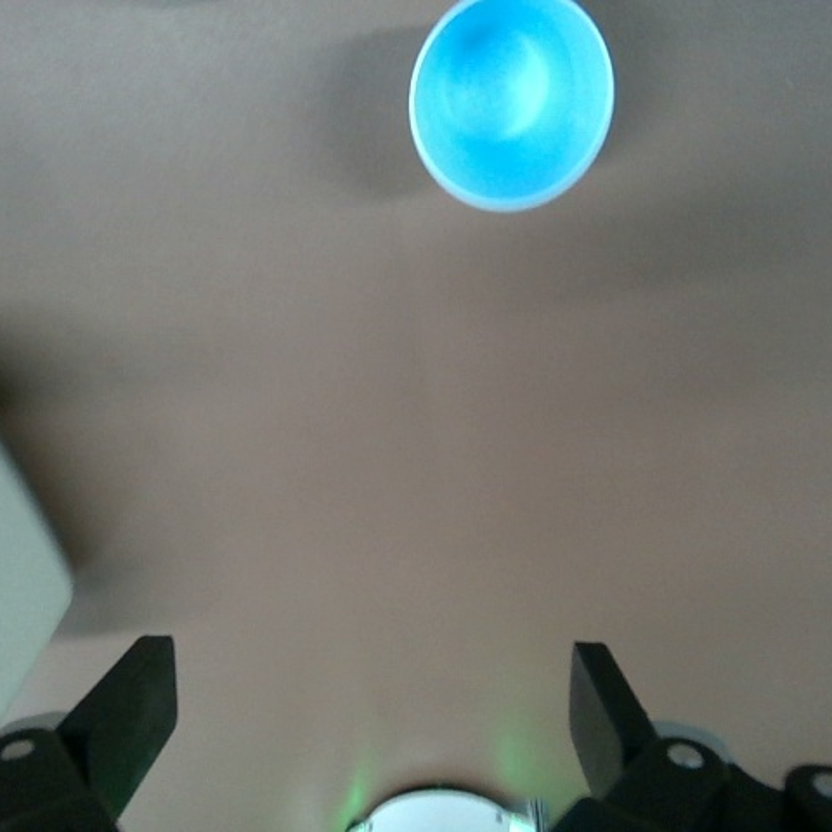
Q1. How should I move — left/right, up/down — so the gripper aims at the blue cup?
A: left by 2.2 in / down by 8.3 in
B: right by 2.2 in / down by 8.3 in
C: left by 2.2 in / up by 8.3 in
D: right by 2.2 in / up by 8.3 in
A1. D

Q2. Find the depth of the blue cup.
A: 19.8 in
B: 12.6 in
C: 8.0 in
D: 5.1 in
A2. B

